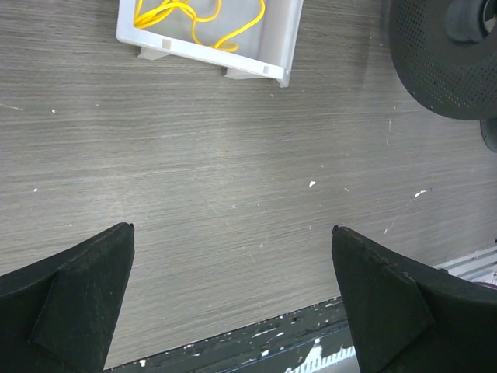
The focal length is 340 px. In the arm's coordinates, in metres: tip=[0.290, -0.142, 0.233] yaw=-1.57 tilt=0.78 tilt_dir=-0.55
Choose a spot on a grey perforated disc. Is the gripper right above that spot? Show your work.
Grey perforated disc: pixel (456, 75)
Going straight down, the gripper lands at: (135, 163)
Gap right in the image ≈ 0.291 m
Gap up in the image ≈ 0.085 m
Image right, in the arm's axes = (cos(yaw), sin(yaw)) = (cos(-1.57), sin(-1.57)) = (0.001, -1.000)
Image up, in the arm's axes = (-sin(yaw), cos(yaw)) = (1.000, 0.001)
Move = gap right × image right + gap up × image up = 0.291 × (0.001, -1.000) + 0.085 × (1.000, 0.001) = (0.085, -0.291) m
Goal = tip + move = (0.290, -0.142) + (0.085, -0.291) = (0.375, -0.433) m
Distance to move = √(0.085² + (-0.291)²) = 0.303 m
Lined up (within 0.02 m)? 0.303 ≥ 0.02, so no
